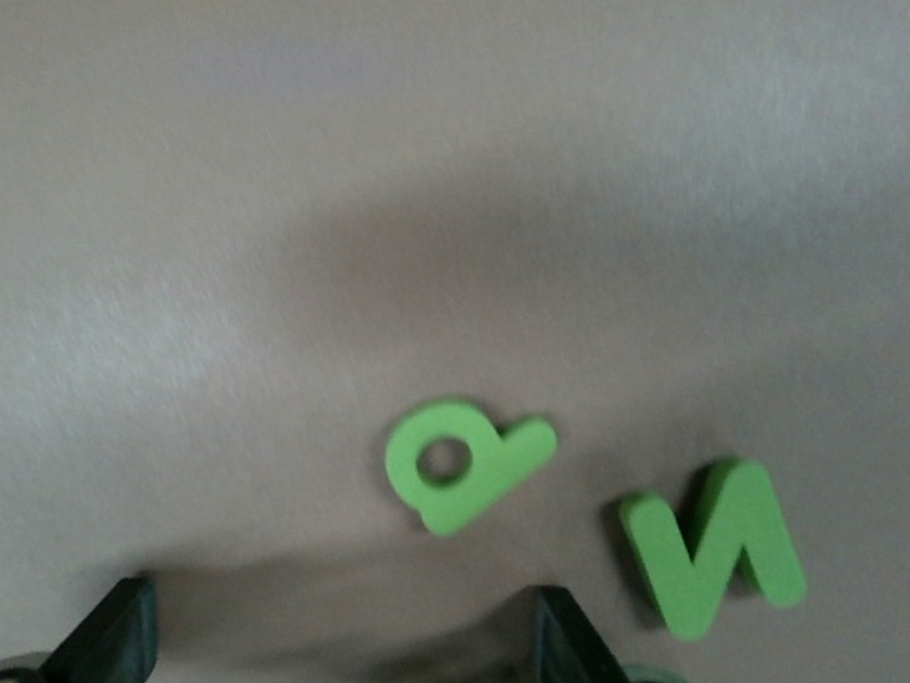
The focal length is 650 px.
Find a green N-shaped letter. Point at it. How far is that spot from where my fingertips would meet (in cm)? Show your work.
Where the fingertips would meet: pixel (346, 615), depth ≈ 16.4 cm
Green N-shaped letter: pixel (740, 526), depth ≈ 13.2 cm
Ahead = object depth − fingertip depth = 13.2 − 16.4 = -3.2 cm
Right of the fingertips ≈ 8.3 cm
Down from the fingertips ≈ -3.0 cm
Total distance = √(ahead² + right² + down²) = √((-3.2)² + 8.3² + (-3.0)²) = 9.4 cm
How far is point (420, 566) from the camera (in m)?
0.142
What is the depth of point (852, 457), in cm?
13.7
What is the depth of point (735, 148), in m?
0.131
